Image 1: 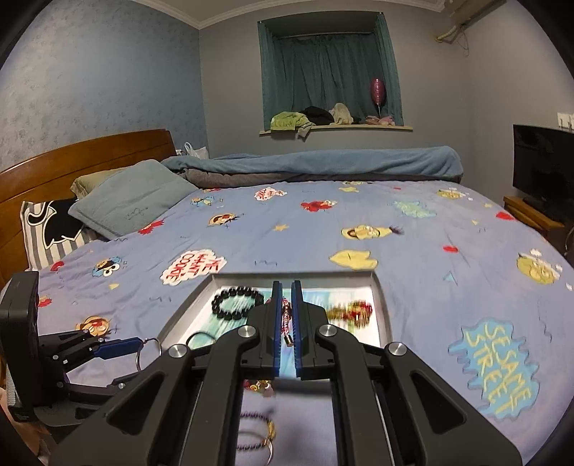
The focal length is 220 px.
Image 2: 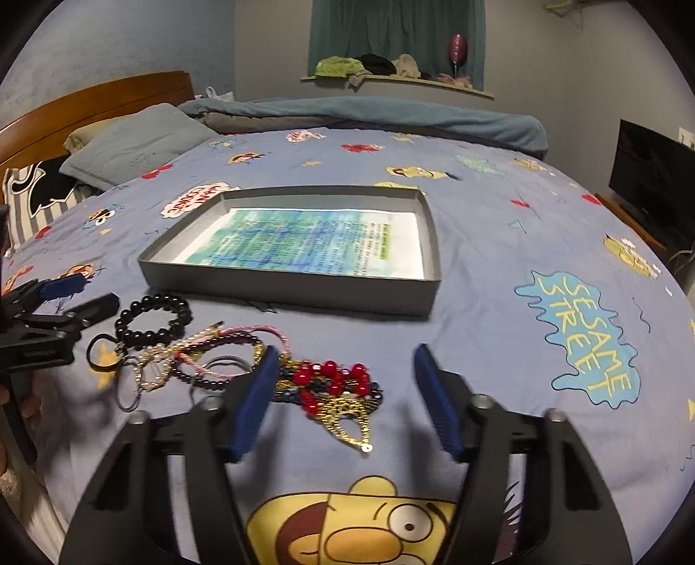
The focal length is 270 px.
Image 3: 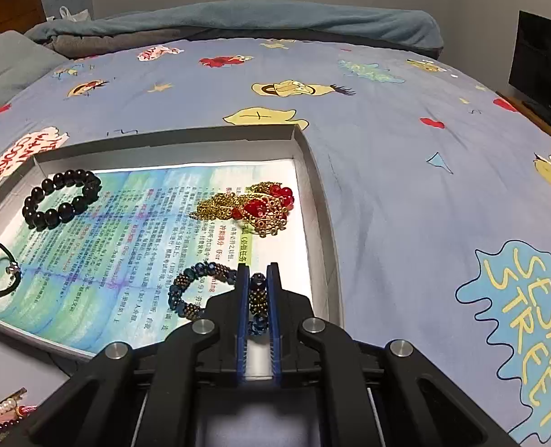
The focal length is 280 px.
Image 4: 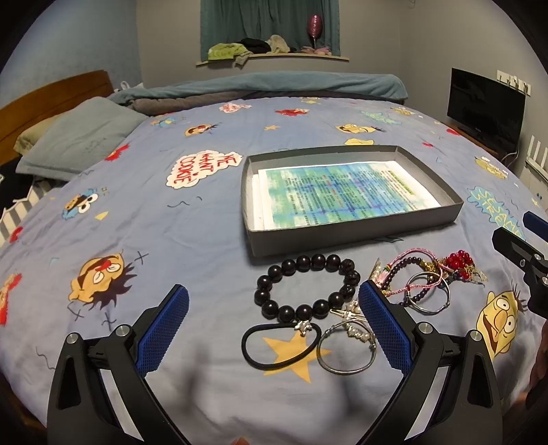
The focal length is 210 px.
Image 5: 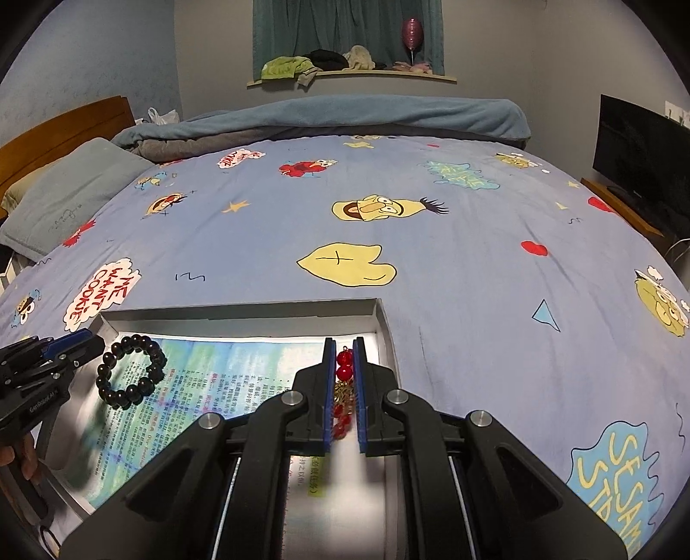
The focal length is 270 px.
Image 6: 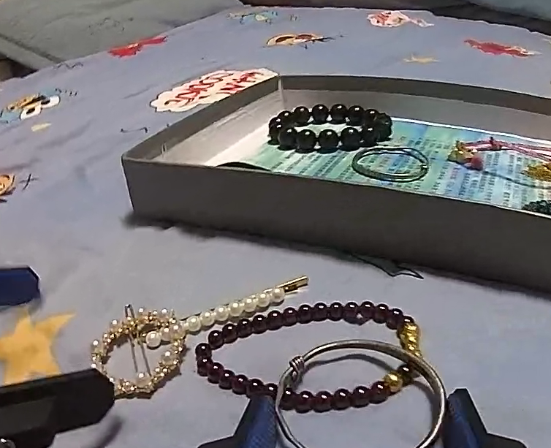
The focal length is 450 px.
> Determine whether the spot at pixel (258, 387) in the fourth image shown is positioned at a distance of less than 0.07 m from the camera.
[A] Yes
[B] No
B
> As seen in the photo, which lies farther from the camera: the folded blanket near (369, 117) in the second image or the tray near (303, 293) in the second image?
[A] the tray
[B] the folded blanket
B
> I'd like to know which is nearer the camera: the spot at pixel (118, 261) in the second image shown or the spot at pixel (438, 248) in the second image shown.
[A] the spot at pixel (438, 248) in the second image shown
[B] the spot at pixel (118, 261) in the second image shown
A
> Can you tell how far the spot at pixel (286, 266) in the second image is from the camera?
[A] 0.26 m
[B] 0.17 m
A
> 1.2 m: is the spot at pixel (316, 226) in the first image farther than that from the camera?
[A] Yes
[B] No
B
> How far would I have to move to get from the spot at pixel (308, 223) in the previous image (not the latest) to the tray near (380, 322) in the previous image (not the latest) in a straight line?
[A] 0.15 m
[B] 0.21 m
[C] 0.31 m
B
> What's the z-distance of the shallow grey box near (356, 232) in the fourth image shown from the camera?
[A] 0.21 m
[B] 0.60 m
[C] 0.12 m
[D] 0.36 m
A
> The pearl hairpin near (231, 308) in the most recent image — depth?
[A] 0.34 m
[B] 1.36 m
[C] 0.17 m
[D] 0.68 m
C
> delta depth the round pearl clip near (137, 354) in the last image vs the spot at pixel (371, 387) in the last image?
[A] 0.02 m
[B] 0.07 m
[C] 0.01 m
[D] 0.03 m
D
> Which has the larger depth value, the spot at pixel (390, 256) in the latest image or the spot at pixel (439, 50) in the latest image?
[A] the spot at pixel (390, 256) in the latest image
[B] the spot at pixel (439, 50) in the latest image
B
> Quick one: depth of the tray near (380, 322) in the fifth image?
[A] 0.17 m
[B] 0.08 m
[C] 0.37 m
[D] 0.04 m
A
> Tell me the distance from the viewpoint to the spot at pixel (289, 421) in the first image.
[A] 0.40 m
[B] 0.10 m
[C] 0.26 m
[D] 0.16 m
D
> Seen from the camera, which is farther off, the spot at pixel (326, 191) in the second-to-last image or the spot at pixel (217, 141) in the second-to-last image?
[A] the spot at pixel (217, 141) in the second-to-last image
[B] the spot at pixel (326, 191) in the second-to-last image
A
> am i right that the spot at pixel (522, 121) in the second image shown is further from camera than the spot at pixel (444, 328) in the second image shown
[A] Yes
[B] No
A
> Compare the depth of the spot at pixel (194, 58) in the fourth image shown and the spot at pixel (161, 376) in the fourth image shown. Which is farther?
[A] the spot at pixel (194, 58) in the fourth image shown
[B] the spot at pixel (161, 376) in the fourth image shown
A
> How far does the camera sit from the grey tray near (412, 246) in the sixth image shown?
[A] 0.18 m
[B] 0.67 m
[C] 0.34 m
A
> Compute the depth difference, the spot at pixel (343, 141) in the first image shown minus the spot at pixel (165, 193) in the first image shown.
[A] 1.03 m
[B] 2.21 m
A
